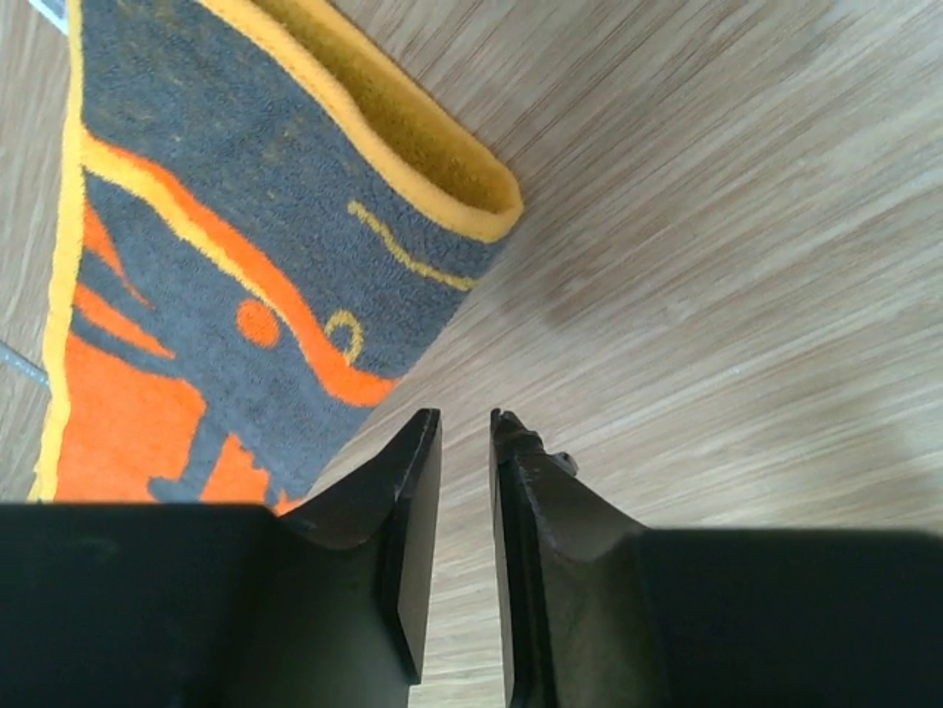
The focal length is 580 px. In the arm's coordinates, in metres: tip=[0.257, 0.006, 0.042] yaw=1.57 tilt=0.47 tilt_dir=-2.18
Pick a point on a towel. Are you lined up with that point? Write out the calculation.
Towel: at (280, 220)
Going straight down, the gripper lands at: (505, 358)
Error right in the picture ≈ -0.069 m
Error up in the picture ≈ 0.035 m
Picture right, in the arm's axes = (cos(yaw), sin(yaw)) = (cos(1.57), sin(1.57)) = (0.001, 1.000)
Picture up, in the arm's axes = (-sin(yaw), cos(yaw)) = (-1.000, 0.001)
Move = error right · picture right + error up · picture up = -0.069 · (0.001, 1.000) + 0.035 · (-1.000, 0.001) = (-0.035, -0.069) m
Goal = tip + move = (0.257, 0.006) + (-0.035, -0.069) = (0.222, -0.063) m
Length of the move = √((-0.035)² + (-0.069)²) = 0.077 m
Lined up (within 0.02 m)? 0.077 ≥ 0.02, so no
